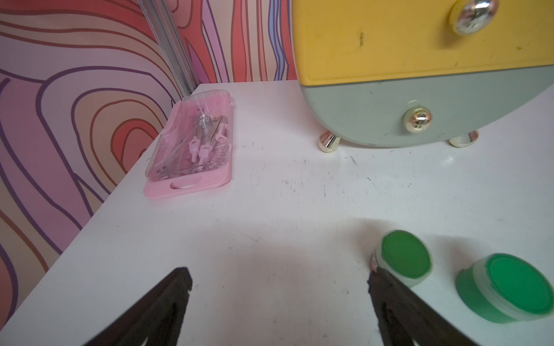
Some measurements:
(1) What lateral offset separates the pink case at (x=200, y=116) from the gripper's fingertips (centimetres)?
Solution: 13.0 centimetres to the left.
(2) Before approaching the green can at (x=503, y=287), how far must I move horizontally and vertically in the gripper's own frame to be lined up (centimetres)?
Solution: 13.9 centimetres to the right; 2.7 centimetres down.
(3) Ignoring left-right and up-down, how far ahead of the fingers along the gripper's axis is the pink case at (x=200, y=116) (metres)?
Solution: About 0.268 metres.
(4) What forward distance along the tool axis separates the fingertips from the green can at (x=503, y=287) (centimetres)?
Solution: About 1.3 centimetres.
